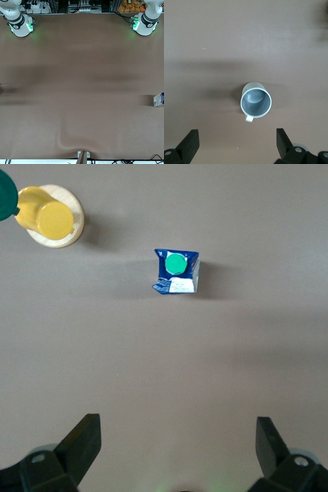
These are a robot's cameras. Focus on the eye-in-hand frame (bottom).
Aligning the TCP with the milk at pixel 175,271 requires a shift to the left.
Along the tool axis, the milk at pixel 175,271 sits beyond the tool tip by 10.2 inches.
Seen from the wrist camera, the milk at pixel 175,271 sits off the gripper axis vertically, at 5.2 inches up.
